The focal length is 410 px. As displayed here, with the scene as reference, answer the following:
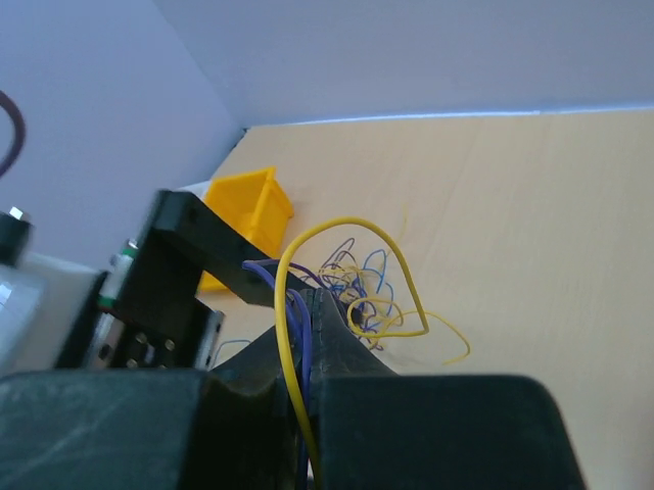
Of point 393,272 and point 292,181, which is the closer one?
point 393,272

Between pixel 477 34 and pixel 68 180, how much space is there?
2.127ft

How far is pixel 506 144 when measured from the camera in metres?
0.54

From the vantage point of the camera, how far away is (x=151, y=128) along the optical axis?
0.75 metres

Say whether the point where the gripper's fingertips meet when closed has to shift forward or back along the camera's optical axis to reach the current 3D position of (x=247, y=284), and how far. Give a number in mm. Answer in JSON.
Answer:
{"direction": "forward", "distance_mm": 66}

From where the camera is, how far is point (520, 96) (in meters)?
0.55

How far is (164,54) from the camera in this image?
2.434 feet

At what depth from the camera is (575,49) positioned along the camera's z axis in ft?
1.54

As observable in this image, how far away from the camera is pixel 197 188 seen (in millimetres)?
641

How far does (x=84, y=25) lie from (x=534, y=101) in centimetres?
69.2

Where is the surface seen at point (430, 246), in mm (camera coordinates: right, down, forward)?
(123, -2, 487)

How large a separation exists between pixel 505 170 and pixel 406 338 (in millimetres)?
255

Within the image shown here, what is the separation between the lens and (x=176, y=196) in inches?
7.27

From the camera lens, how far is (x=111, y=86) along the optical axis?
0.68 meters

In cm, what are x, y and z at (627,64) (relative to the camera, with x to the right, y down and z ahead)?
(34.3, -21.0, 45.8)

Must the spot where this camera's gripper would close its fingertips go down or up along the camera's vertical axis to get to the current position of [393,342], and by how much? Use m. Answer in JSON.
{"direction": "down", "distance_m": 0.082}

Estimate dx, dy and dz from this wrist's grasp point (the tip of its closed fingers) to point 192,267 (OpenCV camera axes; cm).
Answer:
(-6.5, -0.9, 5.9)

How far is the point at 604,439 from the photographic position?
30.8 centimetres

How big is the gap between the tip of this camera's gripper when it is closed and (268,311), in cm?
39.1

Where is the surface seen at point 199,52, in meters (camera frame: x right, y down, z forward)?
(-0.245, -0.371, 0.759)

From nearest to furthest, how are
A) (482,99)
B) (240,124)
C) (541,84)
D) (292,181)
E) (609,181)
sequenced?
(609,181) → (541,84) → (482,99) → (292,181) → (240,124)

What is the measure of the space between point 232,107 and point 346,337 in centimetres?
86.0

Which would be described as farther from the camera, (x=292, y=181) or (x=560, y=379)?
(x=292, y=181)

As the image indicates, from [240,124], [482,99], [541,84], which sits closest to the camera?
[541,84]

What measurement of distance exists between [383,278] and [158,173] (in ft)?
1.70

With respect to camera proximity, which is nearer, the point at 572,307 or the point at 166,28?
the point at 572,307

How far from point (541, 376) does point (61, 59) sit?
0.77 m
